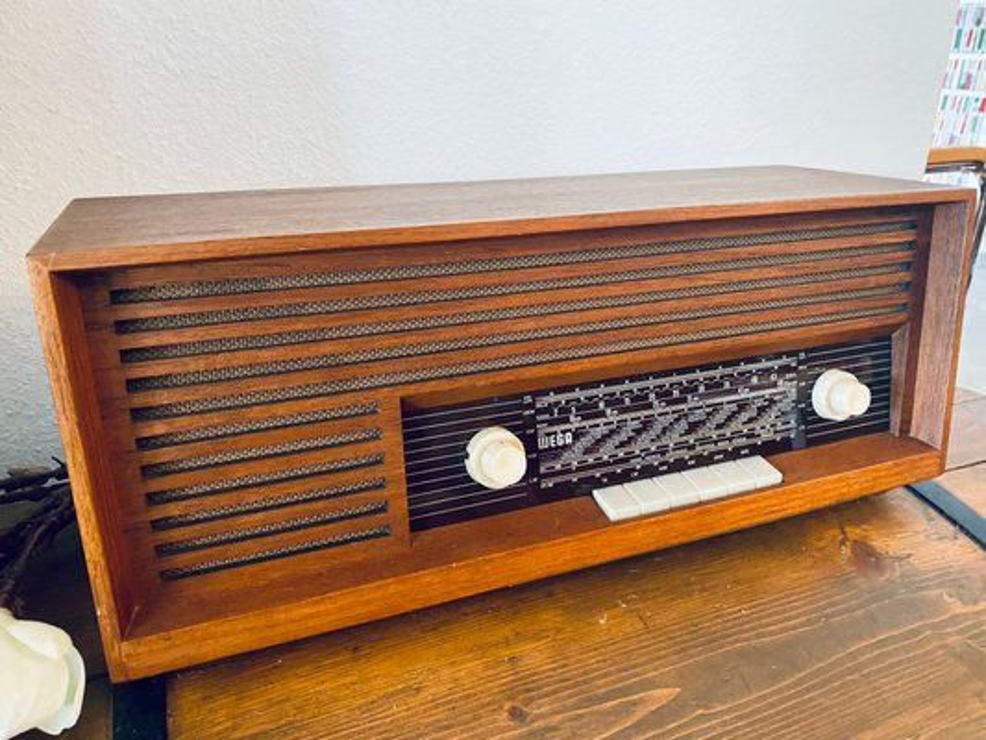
Operator: How long is it, the speaker grille at column 387, row 326, in centimeters?
Robot: 46.3cm.
Operator: The illuminated dial scale at column 640, row 431: how long, in centimeters?
Robot: 30.7cm.
Operator: How long would the vintage tube radio be if I held it up to a ruler, in centimeters?
Robot: 52.1cm.
Operator: How much does the row of piano key buttons measure along its longest side, in centimeters?
Robot: 11.6cm.
Operator: Work out how far the row of piano key buttons is from the camera's viewpoint. I need it in centimeters.
Robot: 65.4cm.
Operator: length the horizontal wooden slat at column 494, row 246 please
I need it in centimeters.
Robot: 44.6cm.
Operator: is the radio tuning dial at column 496, row 457 thinner than 2cm across
Robot: No.
